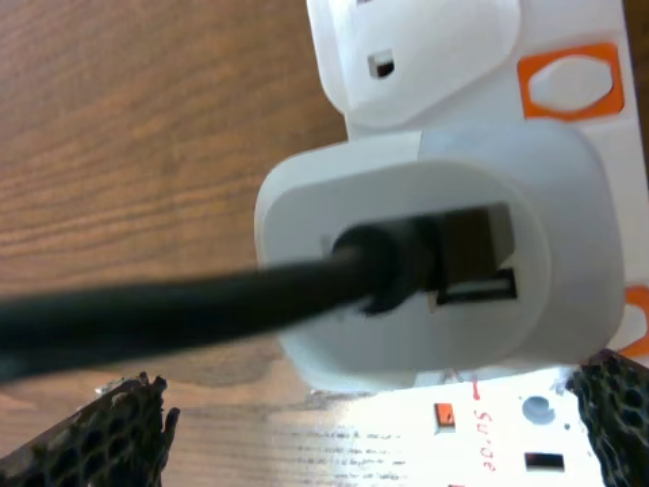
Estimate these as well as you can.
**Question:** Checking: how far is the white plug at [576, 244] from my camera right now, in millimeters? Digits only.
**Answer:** 65

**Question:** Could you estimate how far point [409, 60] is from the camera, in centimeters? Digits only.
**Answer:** 10.0

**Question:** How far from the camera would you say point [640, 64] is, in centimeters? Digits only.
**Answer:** 10.3

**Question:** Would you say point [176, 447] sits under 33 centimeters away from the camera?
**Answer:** Yep

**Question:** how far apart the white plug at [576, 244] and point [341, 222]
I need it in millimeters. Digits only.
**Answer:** 39

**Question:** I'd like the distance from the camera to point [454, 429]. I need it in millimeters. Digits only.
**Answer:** 109

